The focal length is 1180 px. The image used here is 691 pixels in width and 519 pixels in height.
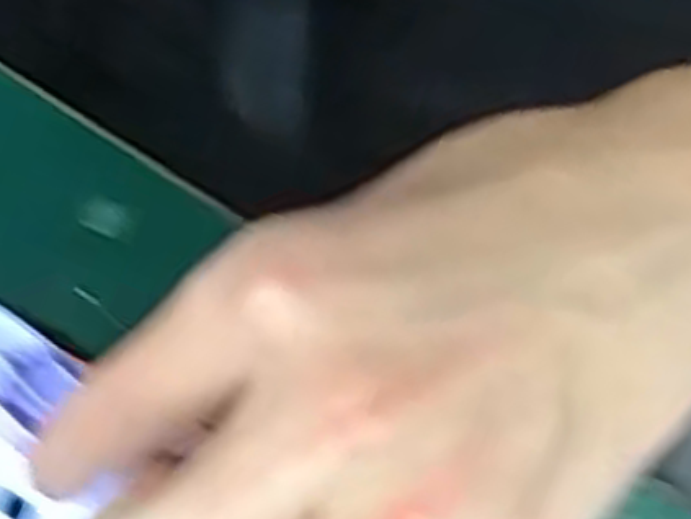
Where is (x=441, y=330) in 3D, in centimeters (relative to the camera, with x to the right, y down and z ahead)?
(1.5, 1.2, 19.6)

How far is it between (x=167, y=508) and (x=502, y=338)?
0.062 metres

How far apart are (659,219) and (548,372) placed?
3.5 cm

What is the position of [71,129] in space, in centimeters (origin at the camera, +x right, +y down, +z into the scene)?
(-8.0, -3.8, 33.8)

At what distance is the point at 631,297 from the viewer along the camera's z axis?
0.212m

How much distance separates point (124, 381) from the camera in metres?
0.208

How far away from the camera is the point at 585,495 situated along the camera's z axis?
0.694 ft

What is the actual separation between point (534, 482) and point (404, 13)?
0.759 feet

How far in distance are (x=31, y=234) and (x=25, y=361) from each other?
0.079 metres

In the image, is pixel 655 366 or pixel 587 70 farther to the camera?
pixel 587 70

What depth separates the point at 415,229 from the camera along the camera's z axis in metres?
0.205

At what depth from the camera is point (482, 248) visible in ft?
0.676

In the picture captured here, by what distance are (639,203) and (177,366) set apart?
85 millimetres

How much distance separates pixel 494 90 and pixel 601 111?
182 mm

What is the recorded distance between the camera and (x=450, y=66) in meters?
0.410

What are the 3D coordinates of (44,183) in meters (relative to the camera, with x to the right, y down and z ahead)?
(-0.087, -0.022, 0.334)

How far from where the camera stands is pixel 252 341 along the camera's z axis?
19.4 cm

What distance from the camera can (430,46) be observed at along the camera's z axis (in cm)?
40.8

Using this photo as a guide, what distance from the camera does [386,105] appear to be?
407 millimetres
